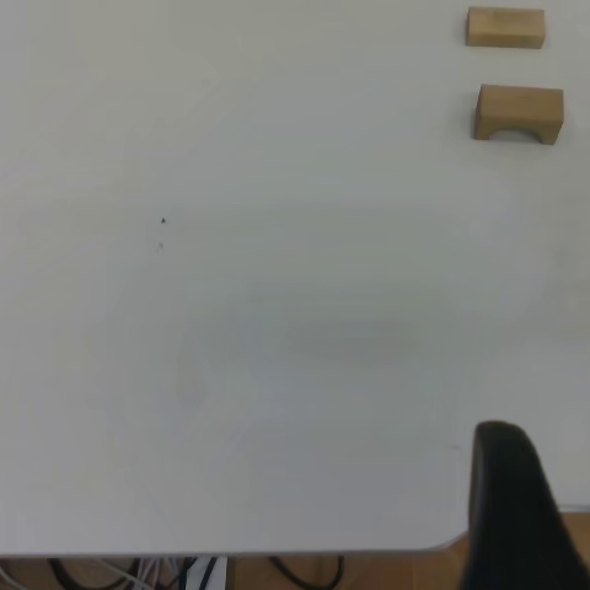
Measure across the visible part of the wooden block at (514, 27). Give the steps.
Actual size ≈ 6.1 cm
Opposite edges: (467, 26), (544, 29)
Size in the image = √((544 - 467)² + (29 - 26)²) = 77 px
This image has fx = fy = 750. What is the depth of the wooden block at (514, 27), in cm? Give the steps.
Distance from the camera = focal length · actual size / size in the image = 750 · 6.1 / 77 = 59.4 cm
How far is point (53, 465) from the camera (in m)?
0.473
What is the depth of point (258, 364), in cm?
49.8
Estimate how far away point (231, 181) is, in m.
0.562
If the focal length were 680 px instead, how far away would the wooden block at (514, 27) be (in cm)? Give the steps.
Distance from the camera = focal length · actual size / size in the image = 680 · 6.1 / 77 = 53.9 cm
